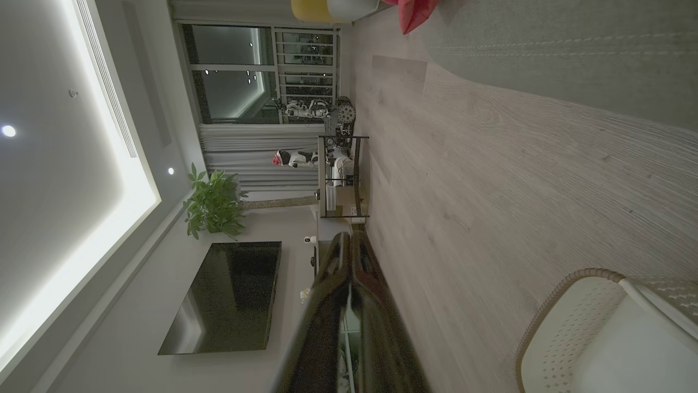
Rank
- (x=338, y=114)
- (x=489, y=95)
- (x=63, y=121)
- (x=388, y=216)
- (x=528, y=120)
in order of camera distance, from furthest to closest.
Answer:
1. (x=338, y=114)
2. (x=63, y=121)
3. (x=388, y=216)
4. (x=489, y=95)
5. (x=528, y=120)

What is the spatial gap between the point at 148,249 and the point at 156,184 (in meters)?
0.86

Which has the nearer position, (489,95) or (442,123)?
(489,95)

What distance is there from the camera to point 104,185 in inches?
107.54

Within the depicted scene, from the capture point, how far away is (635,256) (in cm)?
41.7

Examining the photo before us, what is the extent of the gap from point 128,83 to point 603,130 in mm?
3959

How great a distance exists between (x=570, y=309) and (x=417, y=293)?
1070 millimetres

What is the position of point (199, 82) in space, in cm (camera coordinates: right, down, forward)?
(-208.3, -161.0, 380.4)

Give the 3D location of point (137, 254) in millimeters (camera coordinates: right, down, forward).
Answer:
(-2254, 611, 2890)

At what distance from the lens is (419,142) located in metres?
1.32

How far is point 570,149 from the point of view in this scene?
0.53 m

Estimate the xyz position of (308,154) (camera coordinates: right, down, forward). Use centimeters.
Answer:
(-54.1, -56.9, 371.6)

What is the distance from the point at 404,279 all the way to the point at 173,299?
2124 millimetres

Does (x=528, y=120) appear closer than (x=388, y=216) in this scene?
Yes

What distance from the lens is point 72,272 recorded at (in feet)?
7.60

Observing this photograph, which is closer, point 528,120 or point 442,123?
point 528,120

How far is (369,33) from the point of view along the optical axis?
2.31m

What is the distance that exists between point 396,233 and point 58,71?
3.12m

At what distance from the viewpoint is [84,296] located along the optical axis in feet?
7.37

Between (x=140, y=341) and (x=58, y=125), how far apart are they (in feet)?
6.43

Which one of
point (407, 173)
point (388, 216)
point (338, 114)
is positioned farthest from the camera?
point (338, 114)

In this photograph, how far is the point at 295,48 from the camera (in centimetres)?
366.5

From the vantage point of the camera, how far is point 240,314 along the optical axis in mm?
2228
